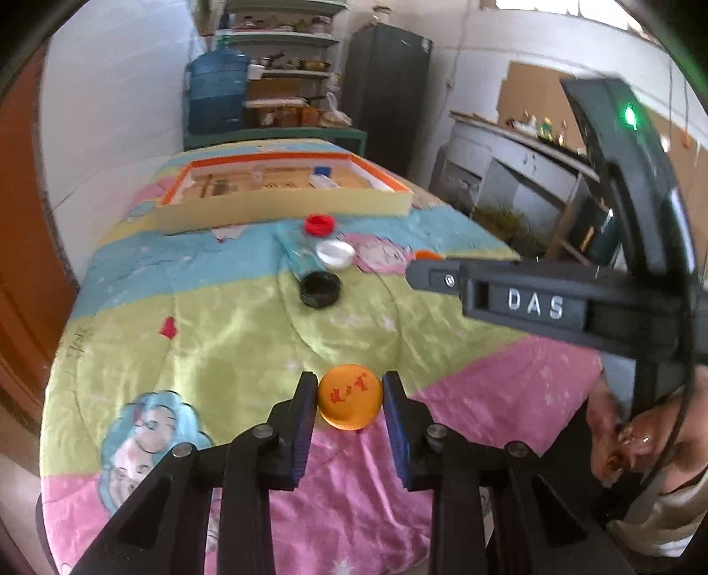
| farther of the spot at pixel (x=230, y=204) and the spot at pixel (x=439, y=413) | the spot at pixel (x=230, y=204) |
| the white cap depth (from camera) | 22.3 cm |
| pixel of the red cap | (x=319, y=224) |
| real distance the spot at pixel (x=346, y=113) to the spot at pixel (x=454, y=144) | 105.5 cm |
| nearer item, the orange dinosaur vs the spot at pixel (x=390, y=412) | not in frame |
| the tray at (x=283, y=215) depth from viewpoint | 27.2 cm |
